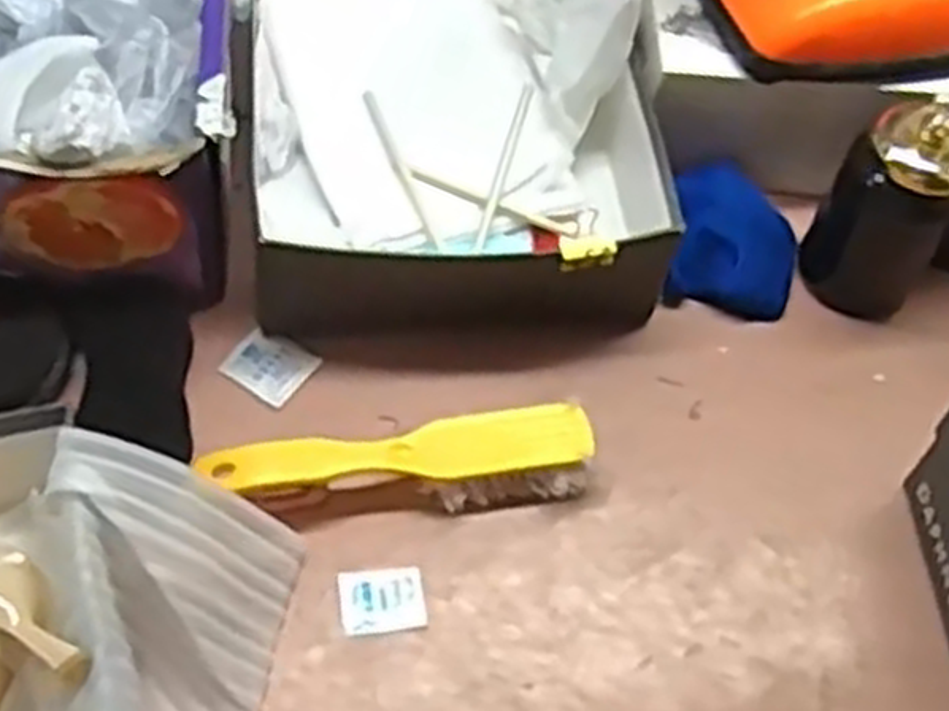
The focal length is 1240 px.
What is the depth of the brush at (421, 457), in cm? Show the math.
Opposite edges: (218, 484), (594, 432)
Physical size across the line of sight ≈ 21.8 cm
Size in the image = √((594 − 218)² + (484 − 432)²) = 380 px
Distance from the camera = focal length × physical size / size in the image = 1240 × 21.8 / 380 = 71.1 cm
